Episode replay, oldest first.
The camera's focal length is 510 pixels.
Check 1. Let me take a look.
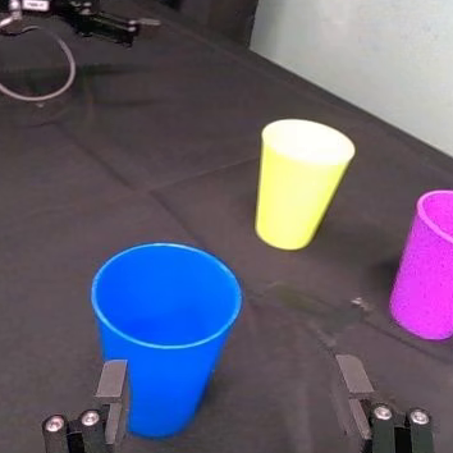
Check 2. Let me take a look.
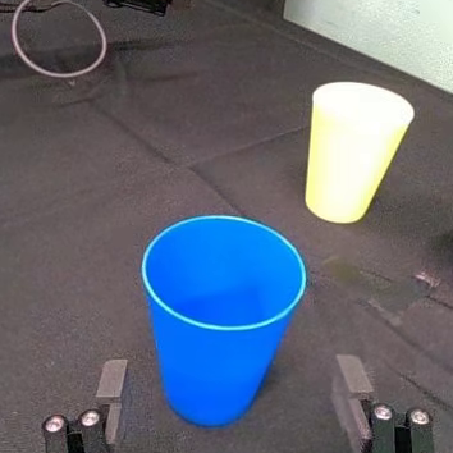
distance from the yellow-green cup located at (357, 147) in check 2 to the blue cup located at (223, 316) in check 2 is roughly 14 cm
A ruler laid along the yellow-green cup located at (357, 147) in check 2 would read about 10 cm.
